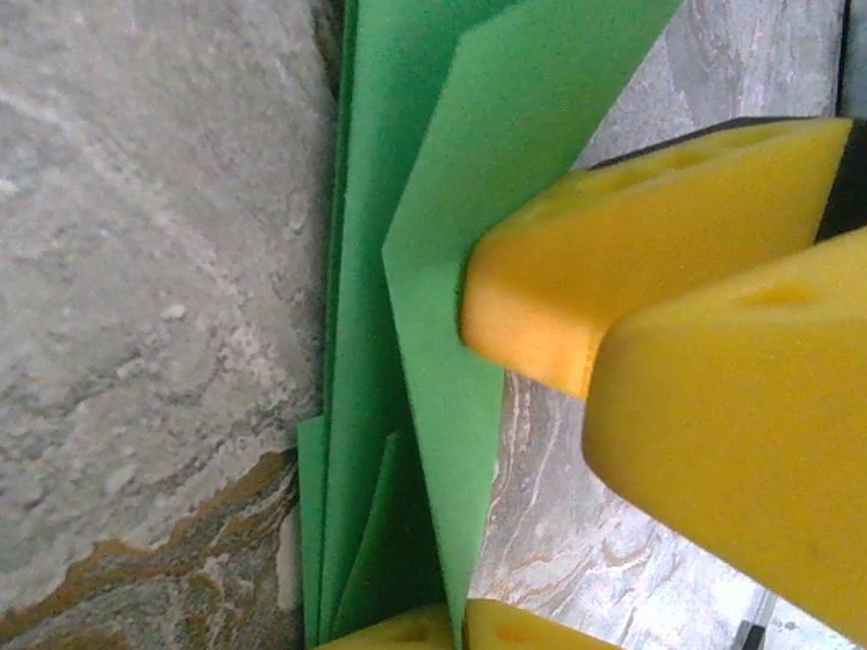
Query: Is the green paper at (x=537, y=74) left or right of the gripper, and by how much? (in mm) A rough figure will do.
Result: My estimate is 9 mm to the right.
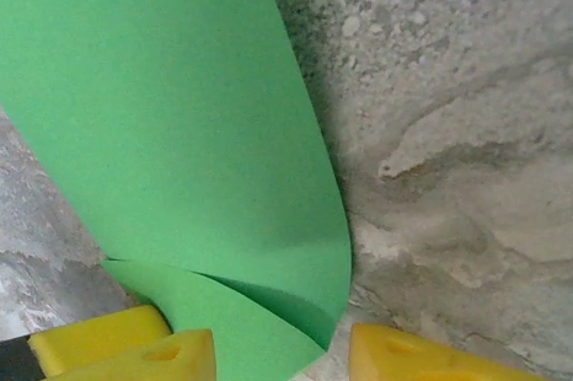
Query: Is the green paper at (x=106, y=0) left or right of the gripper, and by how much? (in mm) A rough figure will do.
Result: My estimate is 34 mm to the left.
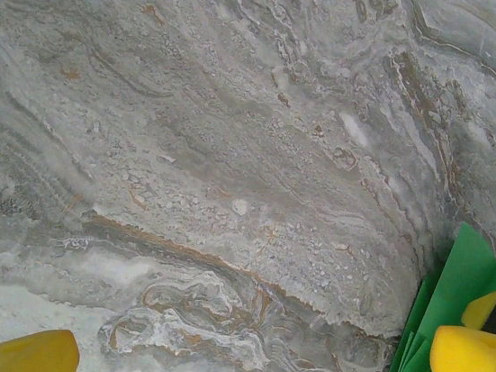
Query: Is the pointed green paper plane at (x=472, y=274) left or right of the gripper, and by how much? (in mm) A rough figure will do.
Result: My estimate is 187 mm to the right.
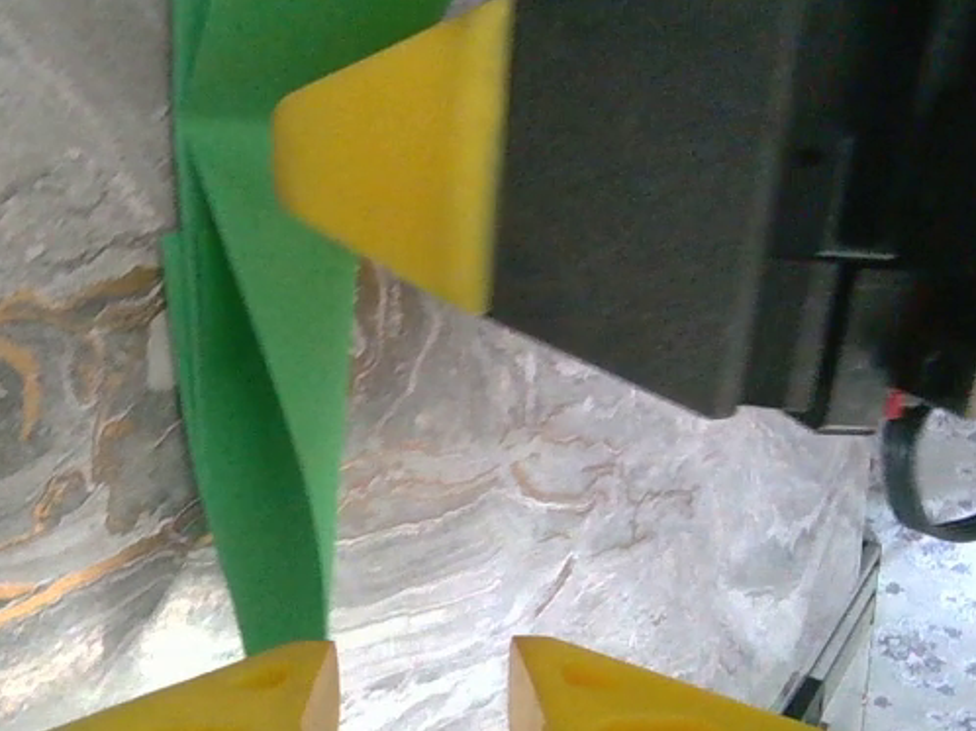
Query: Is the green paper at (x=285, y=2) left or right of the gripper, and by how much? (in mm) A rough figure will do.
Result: My estimate is 23 mm to the left.
